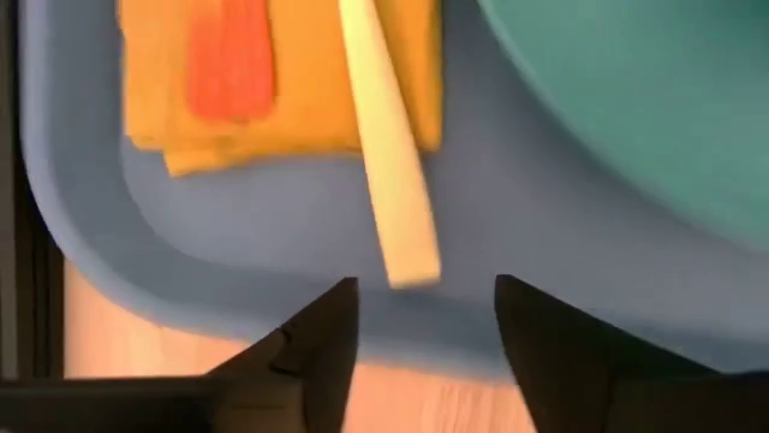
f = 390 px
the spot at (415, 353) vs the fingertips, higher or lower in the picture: lower
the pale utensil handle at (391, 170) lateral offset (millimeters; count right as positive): -9
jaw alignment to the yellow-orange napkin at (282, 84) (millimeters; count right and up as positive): (-47, 54)
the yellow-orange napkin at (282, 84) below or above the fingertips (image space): above
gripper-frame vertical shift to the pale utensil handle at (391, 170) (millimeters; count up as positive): 28
